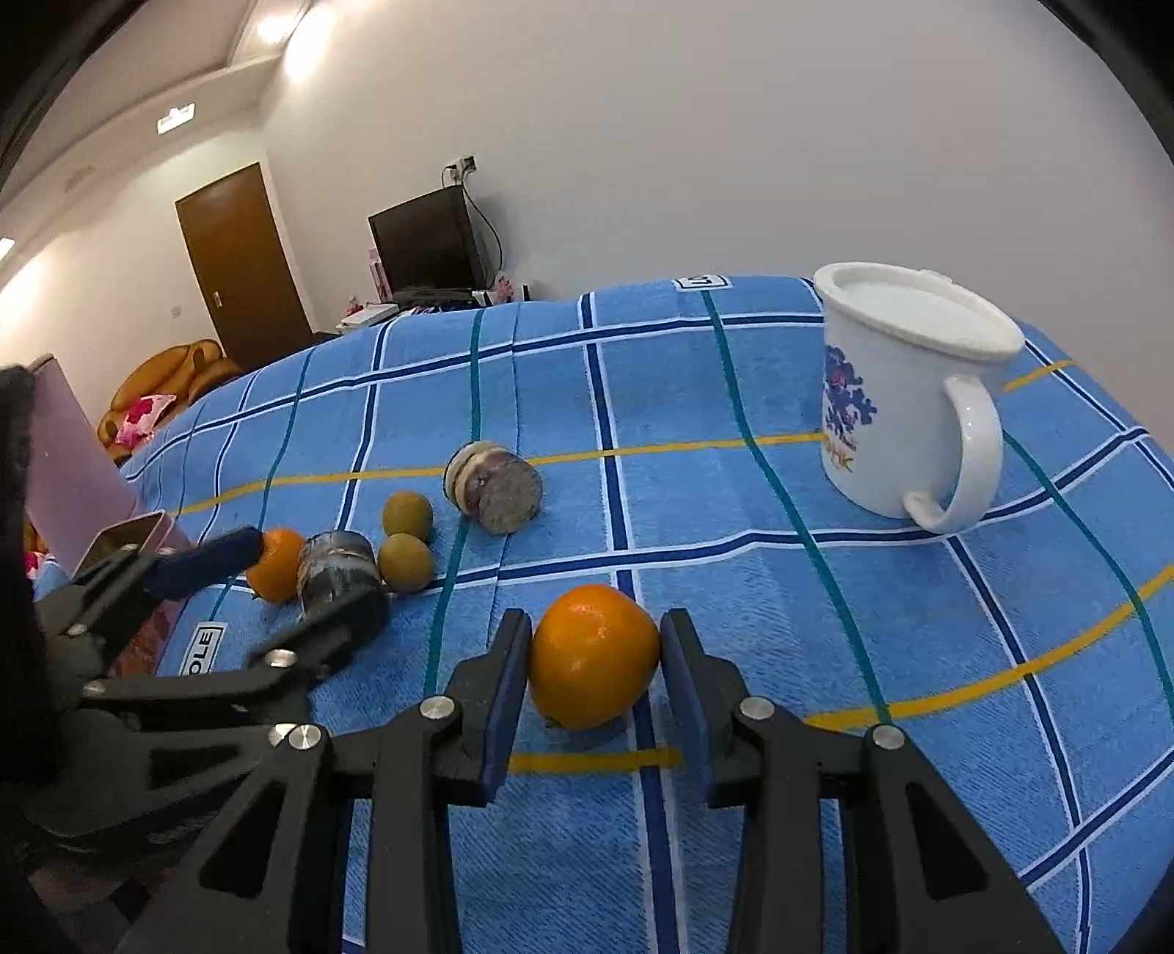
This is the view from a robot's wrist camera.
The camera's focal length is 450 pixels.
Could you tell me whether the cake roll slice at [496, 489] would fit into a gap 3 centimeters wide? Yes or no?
No.
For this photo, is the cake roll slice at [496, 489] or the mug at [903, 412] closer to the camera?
mug
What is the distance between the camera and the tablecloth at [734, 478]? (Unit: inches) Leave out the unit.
8.2
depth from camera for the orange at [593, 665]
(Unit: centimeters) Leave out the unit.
10.4
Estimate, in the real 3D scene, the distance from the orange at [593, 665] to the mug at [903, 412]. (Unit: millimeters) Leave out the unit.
143
